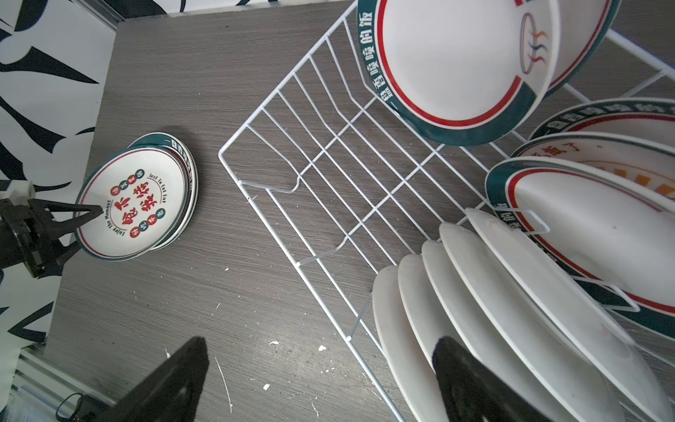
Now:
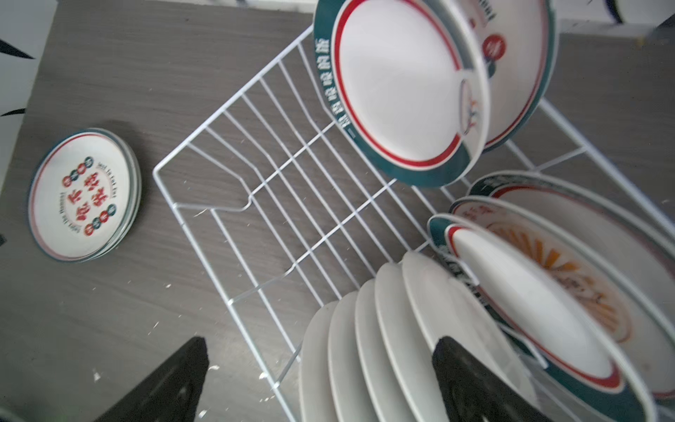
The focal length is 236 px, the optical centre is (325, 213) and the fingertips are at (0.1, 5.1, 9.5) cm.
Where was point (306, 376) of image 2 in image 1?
[383, 329]
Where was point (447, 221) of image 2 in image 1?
[514, 167]
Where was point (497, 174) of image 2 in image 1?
[567, 112]
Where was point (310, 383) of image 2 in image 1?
[389, 336]
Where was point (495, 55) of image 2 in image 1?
out of view
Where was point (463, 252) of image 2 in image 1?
[527, 202]
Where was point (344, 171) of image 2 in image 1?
[389, 144]
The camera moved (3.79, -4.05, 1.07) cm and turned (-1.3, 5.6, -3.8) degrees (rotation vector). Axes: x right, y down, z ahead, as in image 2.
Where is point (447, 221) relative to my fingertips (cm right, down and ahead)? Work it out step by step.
In image 1: (514, 167)
Lens distortion: small, but non-square pixels can throw off triangulation
Depth by eye ≈ 21.2 cm
Right of the camera = (x - centre x) * depth / focal length = (447 - 325) * 21.2 / 236 = 11.0 cm
Down from the camera = (y - centre y) * depth / focal length = (221 - 213) * 21.2 / 236 = 0.7 cm
Offset = (right, down, depth) - fingertips = (11.0, 0.7, 21.2) - (0.1, 5.1, 9.5) = (10.9, -4.4, 11.7) cm
Between the fingers? no
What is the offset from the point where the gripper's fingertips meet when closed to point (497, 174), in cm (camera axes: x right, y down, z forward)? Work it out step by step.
In image 1: (567, 112)
Lens distortion: small, but non-square pixels can throw off triangulation
Depth by eye ≈ 20.3 cm
Right of the camera ≈ 14.9 cm
Down from the camera ≈ -3.1 cm
Offset = (right, down, depth) - fingertips = (14.9, -3.1, 20.3) - (0.1, 5.1, 9.5) = (14.8, -8.2, 10.8) cm
Between the fingers? no
